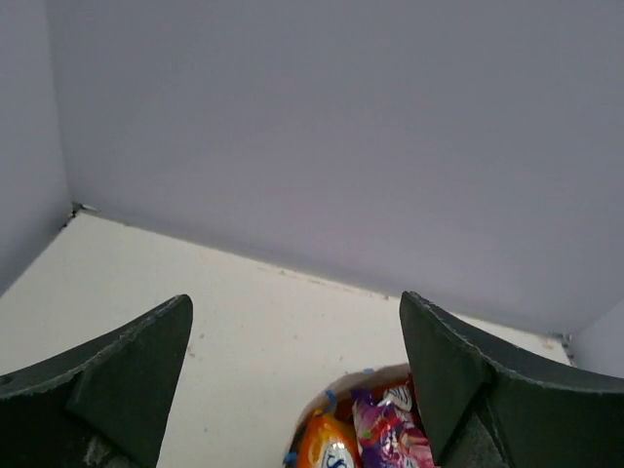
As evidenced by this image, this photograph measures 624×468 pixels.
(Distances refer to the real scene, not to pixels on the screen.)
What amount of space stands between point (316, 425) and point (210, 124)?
1.595ft

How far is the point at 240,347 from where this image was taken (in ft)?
2.097

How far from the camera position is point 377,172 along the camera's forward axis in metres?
0.668

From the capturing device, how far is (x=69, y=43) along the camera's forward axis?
56.2 cm

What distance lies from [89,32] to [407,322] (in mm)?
643

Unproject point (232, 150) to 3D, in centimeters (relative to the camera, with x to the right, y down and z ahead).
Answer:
(-14.9, -15.0, 65.8)

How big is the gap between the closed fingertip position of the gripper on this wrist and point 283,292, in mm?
618

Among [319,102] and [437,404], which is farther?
[319,102]

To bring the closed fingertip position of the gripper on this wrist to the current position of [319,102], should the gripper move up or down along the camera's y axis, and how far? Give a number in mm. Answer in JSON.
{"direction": "up", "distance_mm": 235}

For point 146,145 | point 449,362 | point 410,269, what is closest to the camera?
point 449,362

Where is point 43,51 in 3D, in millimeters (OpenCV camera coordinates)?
(-408, -276, 558)

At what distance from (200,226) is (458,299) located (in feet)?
1.938

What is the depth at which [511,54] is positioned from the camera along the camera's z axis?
53.2 cm

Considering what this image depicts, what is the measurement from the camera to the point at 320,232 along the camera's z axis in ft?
2.501

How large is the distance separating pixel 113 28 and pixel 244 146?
24.9 cm

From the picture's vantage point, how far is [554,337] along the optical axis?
910 mm

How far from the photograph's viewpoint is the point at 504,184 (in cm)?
66.8

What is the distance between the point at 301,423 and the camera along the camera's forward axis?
39.5cm

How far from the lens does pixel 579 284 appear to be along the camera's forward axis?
0.811m

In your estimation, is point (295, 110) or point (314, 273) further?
point (314, 273)

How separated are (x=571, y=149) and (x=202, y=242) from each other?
702 millimetres

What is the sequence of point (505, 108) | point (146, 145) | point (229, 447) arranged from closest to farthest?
point (229, 447) < point (505, 108) < point (146, 145)

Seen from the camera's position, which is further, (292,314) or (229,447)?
(292,314)

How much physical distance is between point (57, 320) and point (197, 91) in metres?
0.417

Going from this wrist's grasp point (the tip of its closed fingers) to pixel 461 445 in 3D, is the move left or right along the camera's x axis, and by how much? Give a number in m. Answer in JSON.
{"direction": "right", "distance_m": 0.043}

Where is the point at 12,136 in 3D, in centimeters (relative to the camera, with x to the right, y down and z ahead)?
(-44.7, -14.6, 54.8)

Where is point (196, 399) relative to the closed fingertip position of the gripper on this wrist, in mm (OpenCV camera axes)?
(-172, 215, 410)
